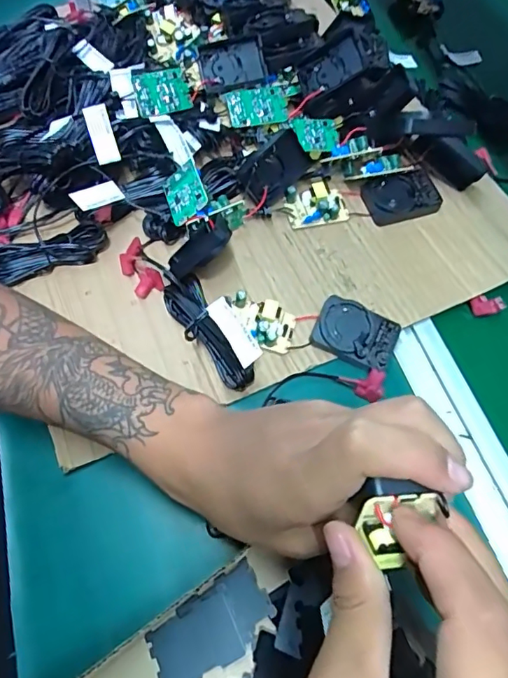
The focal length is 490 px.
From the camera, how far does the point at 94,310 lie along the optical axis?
0.392 m

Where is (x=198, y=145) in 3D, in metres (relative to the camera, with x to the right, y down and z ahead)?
(-0.051, -0.175, 0.426)

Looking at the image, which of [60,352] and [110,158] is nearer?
[60,352]

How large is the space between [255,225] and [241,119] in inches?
3.81

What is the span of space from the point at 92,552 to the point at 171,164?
0.305 metres

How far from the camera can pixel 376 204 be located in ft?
1.410

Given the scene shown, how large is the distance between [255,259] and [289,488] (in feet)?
0.753

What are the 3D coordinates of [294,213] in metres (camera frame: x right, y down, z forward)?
(0.034, -0.111, 0.428)

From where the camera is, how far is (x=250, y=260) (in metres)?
0.418

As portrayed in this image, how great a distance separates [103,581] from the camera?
0.326 metres

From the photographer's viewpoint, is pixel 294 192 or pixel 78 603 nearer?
pixel 78 603

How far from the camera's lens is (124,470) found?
0.349 metres

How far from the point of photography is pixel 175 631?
30.9 cm

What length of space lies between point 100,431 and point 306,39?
15.66 inches

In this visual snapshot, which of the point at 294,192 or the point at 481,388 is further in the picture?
the point at 481,388

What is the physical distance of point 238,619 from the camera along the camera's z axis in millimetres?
307

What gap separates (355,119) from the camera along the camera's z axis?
0.454 meters

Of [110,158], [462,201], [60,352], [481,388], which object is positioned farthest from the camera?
[481,388]

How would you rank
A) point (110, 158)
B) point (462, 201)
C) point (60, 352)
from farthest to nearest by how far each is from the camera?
point (462, 201)
point (110, 158)
point (60, 352)

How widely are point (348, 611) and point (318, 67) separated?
16.47 inches

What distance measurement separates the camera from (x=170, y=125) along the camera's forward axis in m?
0.410

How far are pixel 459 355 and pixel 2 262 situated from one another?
1.015m

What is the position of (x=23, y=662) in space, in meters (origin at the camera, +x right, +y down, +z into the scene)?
(-0.139, 0.192, 0.301)
